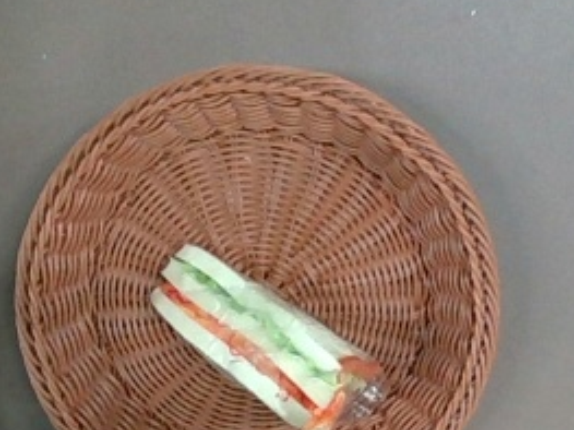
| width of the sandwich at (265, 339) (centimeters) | 5.3 |
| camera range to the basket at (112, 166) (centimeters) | 51.3 |
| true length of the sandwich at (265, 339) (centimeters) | 16.6 |
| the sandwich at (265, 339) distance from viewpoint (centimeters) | 47.9 |
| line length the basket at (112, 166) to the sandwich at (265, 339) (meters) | 0.144 |
